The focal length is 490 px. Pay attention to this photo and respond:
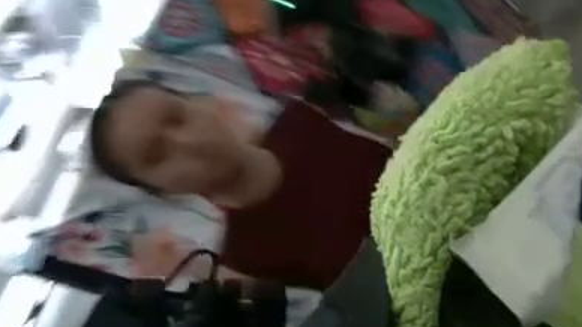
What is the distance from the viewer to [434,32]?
2.171 m

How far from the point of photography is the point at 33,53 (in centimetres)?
187.8

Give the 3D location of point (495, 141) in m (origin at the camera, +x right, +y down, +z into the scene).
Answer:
(0.033, -0.004, 0.075)

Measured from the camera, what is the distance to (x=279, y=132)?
739 millimetres

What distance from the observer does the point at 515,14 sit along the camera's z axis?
2348mm

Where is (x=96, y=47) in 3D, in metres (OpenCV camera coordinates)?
(-0.714, -0.433, 1.920)

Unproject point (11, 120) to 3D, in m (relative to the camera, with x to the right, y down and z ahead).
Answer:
(-0.963, -0.148, 1.824)

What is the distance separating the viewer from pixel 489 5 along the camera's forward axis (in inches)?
91.99

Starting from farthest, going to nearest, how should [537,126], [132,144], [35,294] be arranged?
[35,294] → [132,144] → [537,126]

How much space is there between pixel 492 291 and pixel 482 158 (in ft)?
0.069

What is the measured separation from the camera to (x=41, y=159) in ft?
5.958

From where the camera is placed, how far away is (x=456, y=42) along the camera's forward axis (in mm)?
2178

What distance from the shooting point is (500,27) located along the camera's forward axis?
7.508ft

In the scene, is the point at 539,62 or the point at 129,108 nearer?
the point at 539,62

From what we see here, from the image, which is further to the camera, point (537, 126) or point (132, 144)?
point (132, 144)

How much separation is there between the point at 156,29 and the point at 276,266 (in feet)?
4.718

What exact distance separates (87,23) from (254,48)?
623mm

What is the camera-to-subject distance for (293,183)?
0.704 m

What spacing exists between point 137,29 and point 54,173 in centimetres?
61.3

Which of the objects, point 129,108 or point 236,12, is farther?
point 236,12

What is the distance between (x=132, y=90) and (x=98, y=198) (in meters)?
1.009

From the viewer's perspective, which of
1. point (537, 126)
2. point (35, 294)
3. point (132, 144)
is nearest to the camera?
point (537, 126)

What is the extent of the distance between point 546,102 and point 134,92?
25.77 inches
